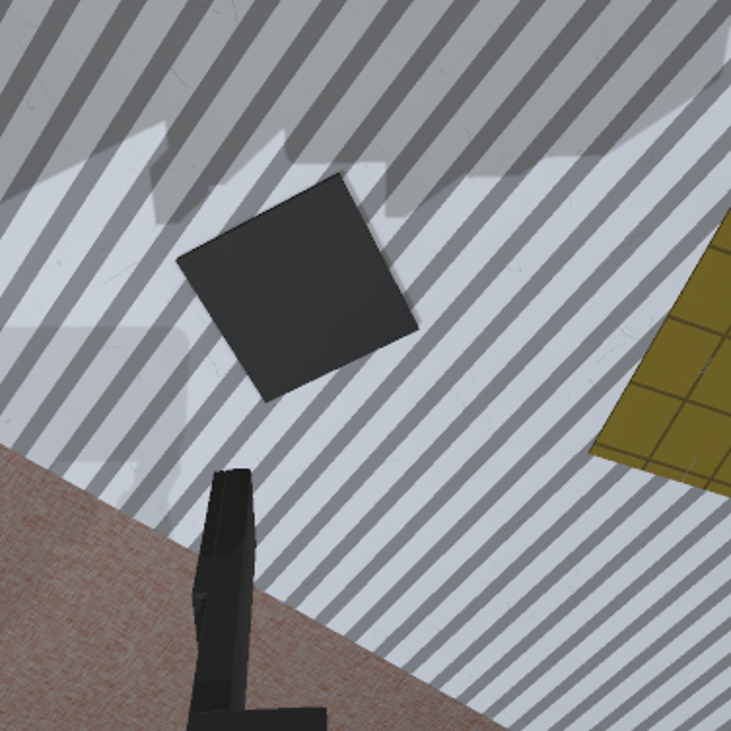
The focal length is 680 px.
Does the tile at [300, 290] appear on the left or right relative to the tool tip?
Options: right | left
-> right
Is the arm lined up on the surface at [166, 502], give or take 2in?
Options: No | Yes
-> No
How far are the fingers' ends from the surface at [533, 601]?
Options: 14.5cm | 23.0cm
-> 23.0cm
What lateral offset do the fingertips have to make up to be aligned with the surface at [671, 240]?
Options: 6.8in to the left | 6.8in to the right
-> 6.8in to the right
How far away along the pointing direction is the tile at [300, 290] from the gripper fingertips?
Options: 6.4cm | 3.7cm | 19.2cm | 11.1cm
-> 11.1cm
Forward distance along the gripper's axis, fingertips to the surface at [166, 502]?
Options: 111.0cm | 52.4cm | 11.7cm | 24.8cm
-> 11.7cm
